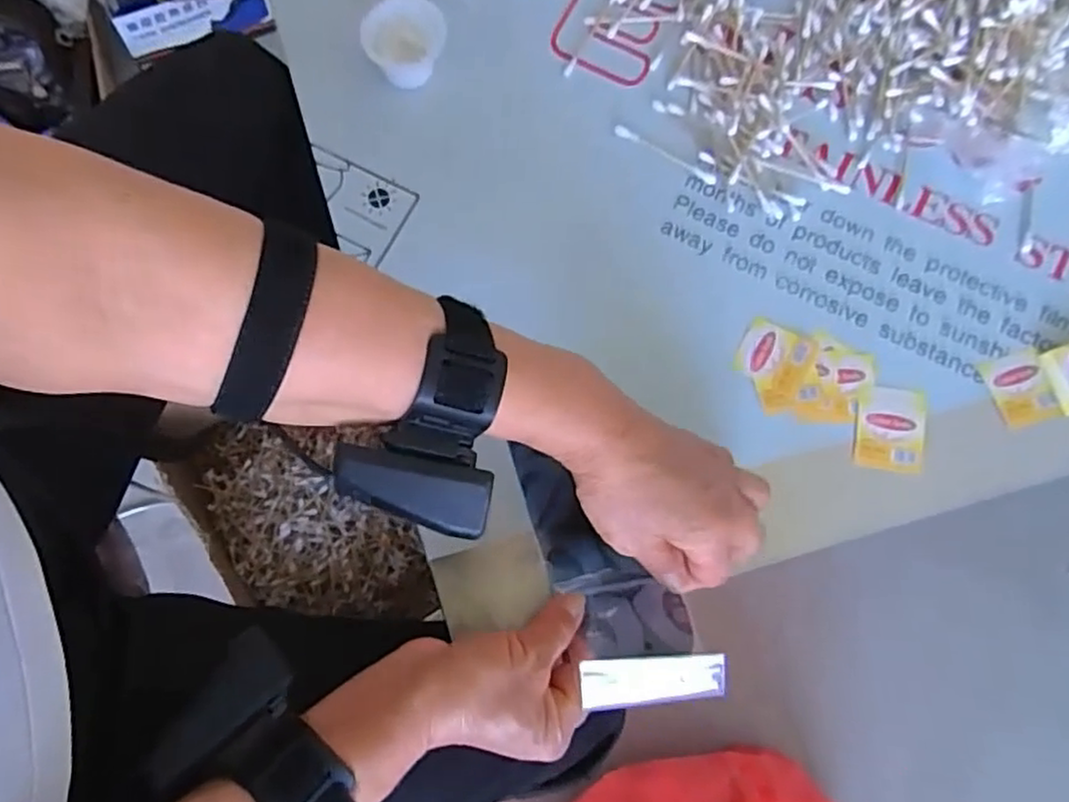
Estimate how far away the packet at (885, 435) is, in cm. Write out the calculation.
Edges: (889, 387), (889, 471)
Real span: about 5.1 cm
Span in pixels = 471 - 387 = 84 px
Focal length: about 700 px
Depth = focal length * real span / span in pixels = 700 * 5.1 / 84 = 42.5 cm
